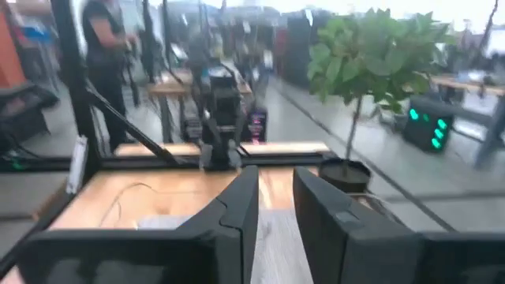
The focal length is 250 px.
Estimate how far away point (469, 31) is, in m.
2.982
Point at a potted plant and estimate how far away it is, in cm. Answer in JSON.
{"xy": [372, 58], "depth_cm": 38.0}
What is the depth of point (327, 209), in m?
0.070
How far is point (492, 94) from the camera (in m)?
2.573
